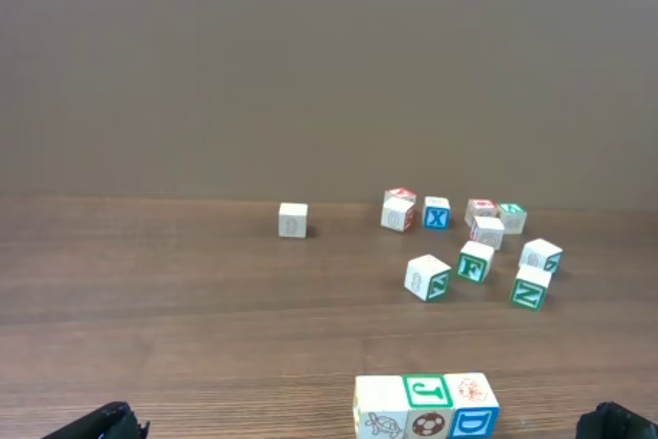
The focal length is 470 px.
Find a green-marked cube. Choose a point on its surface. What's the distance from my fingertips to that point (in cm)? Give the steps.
Where the fingertips would meet: pixel (363, 427), depth ≈ 9.5 cm
Green-marked cube: pixel (476, 253), depth ≈ 48.3 cm
Ahead = object depth − fingertip depth = 48.3 − 9.5 = 38.8 cm
Right of the fingertips ≈ 11.2 cm
Down from the fingertips ≈ -4.2 cm
Total distance = √(ahead² + right² + down²) = √(38.8² + 11.2² + (-4.2)²) = 40.6 cm
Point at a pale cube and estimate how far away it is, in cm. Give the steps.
Location: (381, 402)
Edges: (352, 408), (409, 408)
Size in the image = 409 − 352 = 57 px
Actual size ≈ 3.6 cm
Distance from the camera = focal length × actual size / size in the image = 470 × 3.6 / 57 = 29.7 cm
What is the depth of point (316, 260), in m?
0.50
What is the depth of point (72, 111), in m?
0.54
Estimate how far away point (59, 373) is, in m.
0.33
